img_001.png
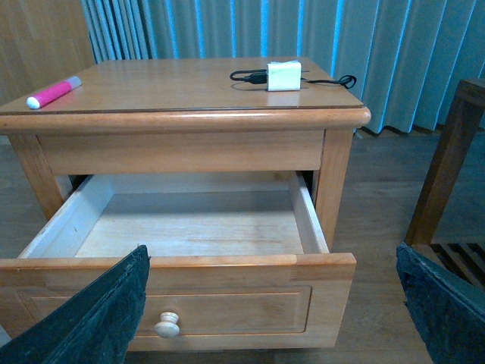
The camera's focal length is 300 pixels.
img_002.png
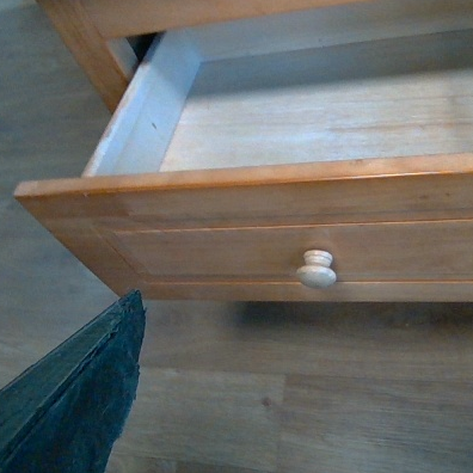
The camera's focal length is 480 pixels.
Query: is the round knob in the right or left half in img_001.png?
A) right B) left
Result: B)
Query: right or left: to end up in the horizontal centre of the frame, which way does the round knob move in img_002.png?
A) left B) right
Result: A)
